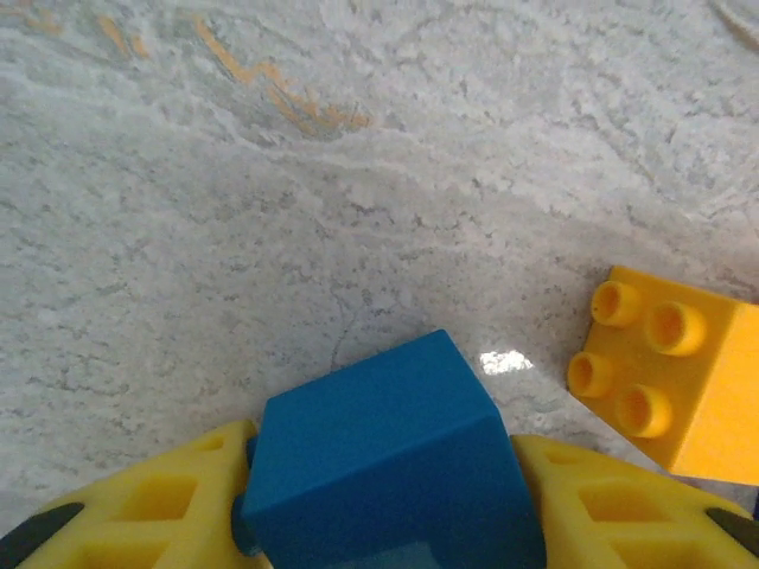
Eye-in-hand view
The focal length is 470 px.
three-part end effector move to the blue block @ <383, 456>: 0.00 m to the left, 0.02 m up and 0.02 m back
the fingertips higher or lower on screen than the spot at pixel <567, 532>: higher
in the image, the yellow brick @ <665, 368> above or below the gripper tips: above
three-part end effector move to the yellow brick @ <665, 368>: 0.05 m to the right, 0.02 m up and 0.00 m forward
